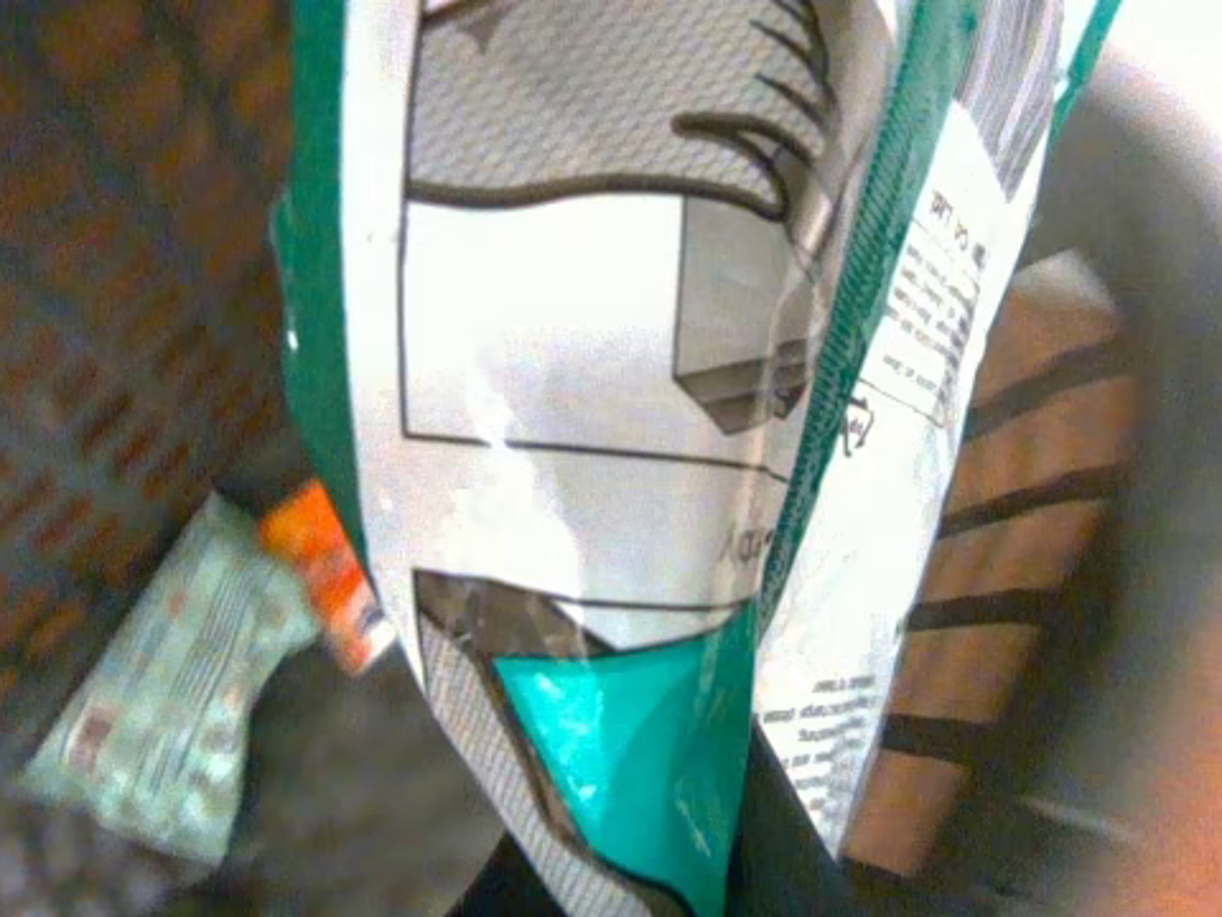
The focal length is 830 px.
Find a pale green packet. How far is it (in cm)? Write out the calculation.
Pixel: (138, 760)
Edges: (113, 828), (286, 564)
Size in pixels = √((286 - 113)² + (828 - 564)²) = 316 px
Real size ≈ 11.5 cm
Distance from the camera = focal length · real size / size in pixels = 830 · 11.5 / 316 = 30.2 cm
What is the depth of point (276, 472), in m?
0.364
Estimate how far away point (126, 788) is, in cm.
30.6
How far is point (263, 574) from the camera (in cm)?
32.7
